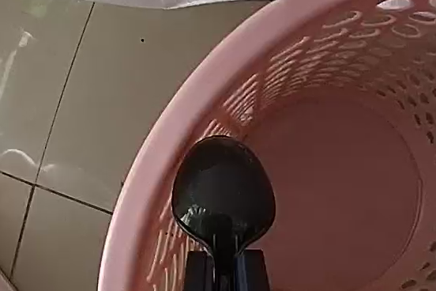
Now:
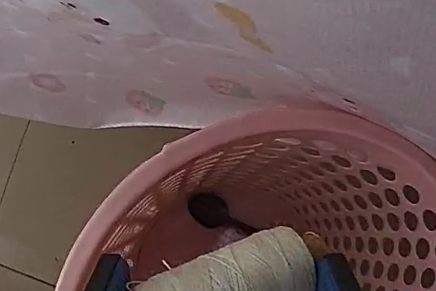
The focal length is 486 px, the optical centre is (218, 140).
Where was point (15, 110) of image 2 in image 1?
out of view
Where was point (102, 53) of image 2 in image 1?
out of view
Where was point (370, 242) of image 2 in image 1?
out of view
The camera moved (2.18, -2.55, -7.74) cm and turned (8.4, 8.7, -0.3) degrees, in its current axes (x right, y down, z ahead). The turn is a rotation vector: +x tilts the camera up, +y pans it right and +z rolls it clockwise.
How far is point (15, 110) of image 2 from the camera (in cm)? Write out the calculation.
In image 1: out of view, so can't triangulate
Estimated depth: about 30.7 cm
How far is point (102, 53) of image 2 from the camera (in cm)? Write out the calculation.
In image 1: out of view, so can't triangulate
Estimated depth: about 22.3 cm
